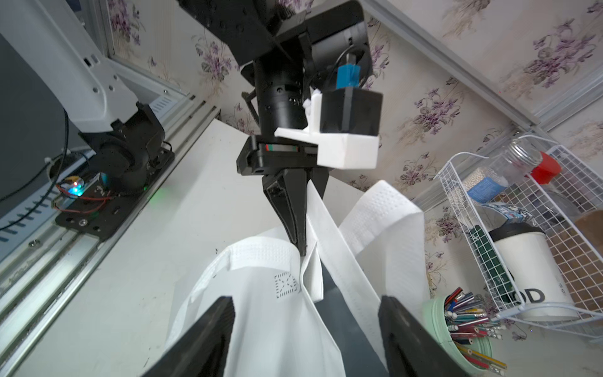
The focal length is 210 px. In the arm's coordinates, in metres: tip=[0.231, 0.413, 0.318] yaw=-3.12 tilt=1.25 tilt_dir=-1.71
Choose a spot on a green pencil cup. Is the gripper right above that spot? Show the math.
Green pencil cup: pixel (434, 321)
Spot straight below the gripper: (207, 368)
Offset right in the picture ≈ 0.323 m
Offset up in the picture ≈ 0.063 m
Picture right, in the arm's axes = (cos(yaw), sin(yaw)) = (cos(-3.12), sin(-3.12)) = (-1.000, -0.022)
Picture up, in the arm's axes = (-sin(yaw), cos(yaw)) = (0.022, -1.000)
Move = offset right · picture right + offset up · picture up = 0.323 · (-1.000, -0.022) + 0.063 · (0.022, -1.000) = (-0.322, -0.070) m
Target = tip + move = (0.231, 0.413) + (-0.322, -0.070) = (-0.091, 0.343) m
Distance to move = √((-0.322)² + (-0.070)²) = 0.330 m
Lined up (within 0.02 m)? 0.330 ≥ 0.02, so no
